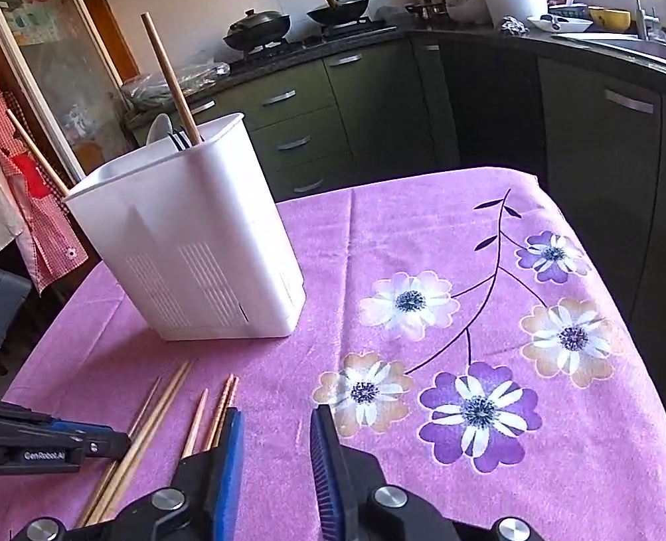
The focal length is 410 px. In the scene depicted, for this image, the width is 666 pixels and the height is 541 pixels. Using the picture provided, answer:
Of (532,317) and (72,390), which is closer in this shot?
(532,317)

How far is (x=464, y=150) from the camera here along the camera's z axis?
1.532 metres

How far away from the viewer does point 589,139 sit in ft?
2.477

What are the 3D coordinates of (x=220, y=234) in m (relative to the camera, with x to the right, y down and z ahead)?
(-0.069, -0.023, 0.247)

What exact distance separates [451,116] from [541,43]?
29.59 inches

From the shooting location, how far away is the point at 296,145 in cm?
175.4

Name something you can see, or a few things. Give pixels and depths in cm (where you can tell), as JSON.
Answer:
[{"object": "purple flowered cloth", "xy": [474, 403], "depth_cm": 21.7}, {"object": "lidded black pot", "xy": [256, 26], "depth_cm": 156.6}, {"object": "wok", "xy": [337, 10], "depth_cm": 159.6}, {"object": "dark counter", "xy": [611, 56]}]

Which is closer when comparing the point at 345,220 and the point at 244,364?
the point at 244,364

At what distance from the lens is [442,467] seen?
19.1 centimetres

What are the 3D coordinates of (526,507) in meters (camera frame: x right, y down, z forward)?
(0.100, 0.109, 0.159)

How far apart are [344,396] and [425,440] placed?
61 mm

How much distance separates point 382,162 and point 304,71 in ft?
1.804

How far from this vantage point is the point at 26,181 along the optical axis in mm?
980

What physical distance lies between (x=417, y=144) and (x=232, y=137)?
5.731 ft

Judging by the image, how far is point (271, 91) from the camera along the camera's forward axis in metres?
1.601

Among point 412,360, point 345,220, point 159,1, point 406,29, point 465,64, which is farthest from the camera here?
point 159,1

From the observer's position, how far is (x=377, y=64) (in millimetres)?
1599

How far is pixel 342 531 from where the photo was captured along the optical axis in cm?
6.4
